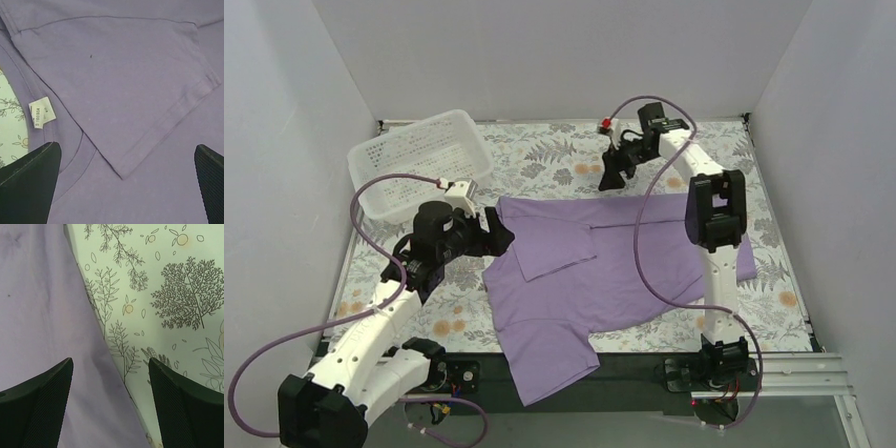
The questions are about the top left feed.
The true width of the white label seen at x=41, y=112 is 0.9 in.
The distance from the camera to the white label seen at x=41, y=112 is 11.2 in.
